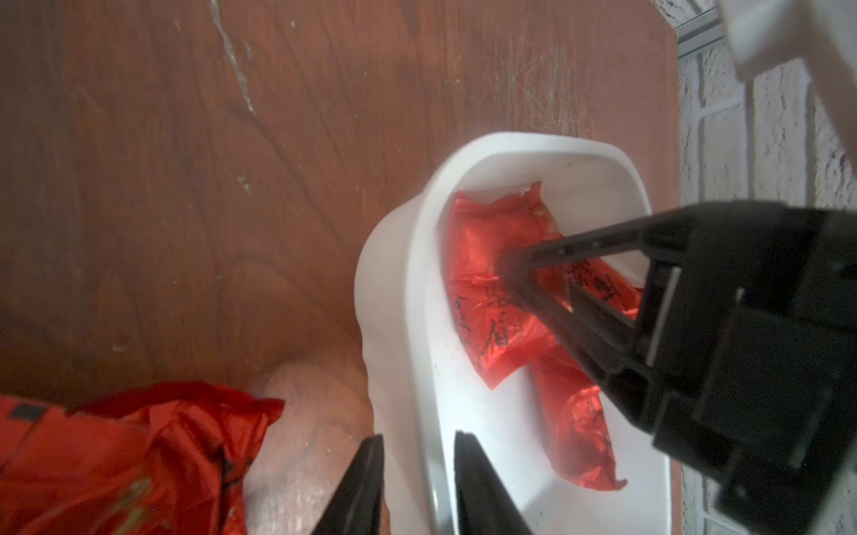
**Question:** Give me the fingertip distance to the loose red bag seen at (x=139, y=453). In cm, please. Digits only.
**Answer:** 7.5

